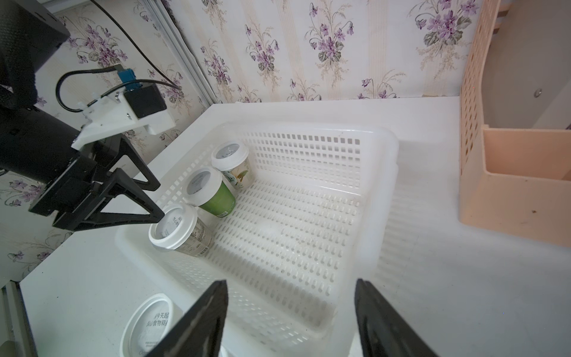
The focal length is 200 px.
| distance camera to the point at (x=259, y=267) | 30 centimeters |
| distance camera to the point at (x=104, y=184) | 20 centimeters |
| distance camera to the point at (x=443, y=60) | 42 centimeters |
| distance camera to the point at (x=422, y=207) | 29 centimeters |
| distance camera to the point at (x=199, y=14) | 62 centimeters |
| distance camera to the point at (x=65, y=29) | 17 centimeters |
